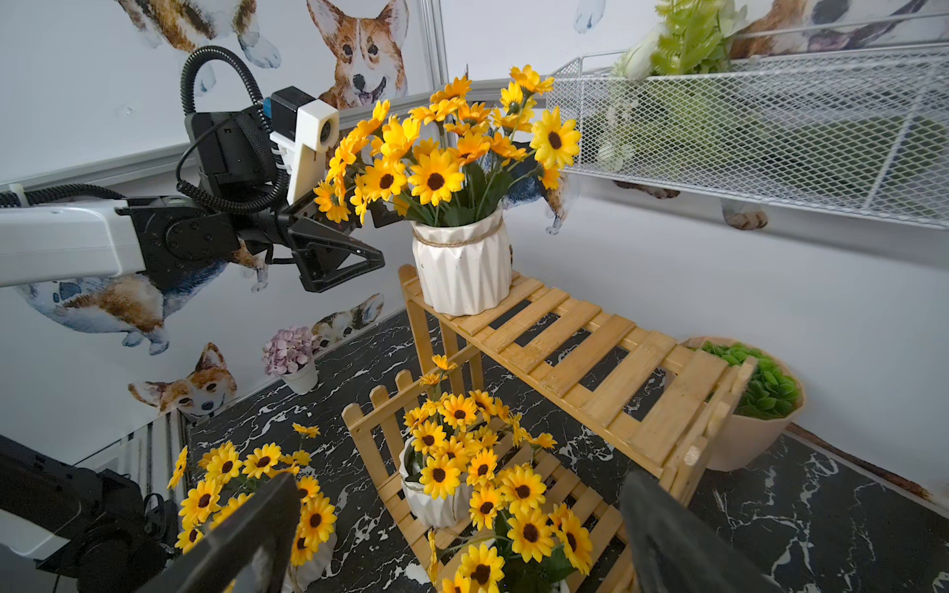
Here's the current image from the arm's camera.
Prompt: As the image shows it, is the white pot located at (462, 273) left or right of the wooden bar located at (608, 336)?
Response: Left

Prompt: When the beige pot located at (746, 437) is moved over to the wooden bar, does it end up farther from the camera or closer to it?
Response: Closer

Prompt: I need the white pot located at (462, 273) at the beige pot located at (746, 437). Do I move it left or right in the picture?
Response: Right

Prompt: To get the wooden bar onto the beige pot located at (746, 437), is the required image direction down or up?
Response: Down

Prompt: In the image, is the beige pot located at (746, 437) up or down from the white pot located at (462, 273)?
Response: Down

